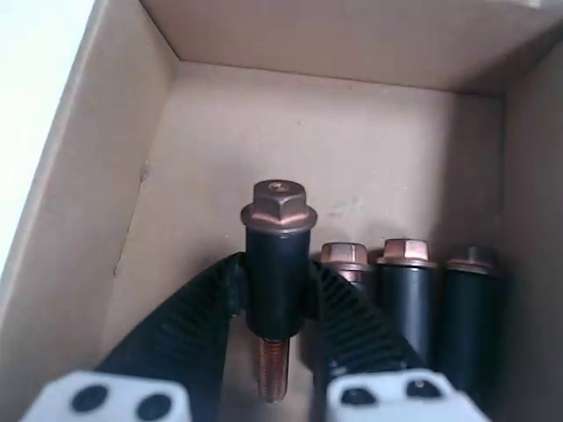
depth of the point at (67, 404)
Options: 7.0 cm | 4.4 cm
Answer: 7.0 cm
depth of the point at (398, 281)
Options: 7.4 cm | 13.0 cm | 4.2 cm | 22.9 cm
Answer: 13.0 cm
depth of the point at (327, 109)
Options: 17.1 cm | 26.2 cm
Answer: 17.1 cm
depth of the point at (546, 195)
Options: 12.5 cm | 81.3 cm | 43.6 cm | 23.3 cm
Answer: 12.5 cm
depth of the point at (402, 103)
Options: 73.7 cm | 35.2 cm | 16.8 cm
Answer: 16.8 cm
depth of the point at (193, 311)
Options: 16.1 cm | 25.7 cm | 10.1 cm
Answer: 10.1 cm
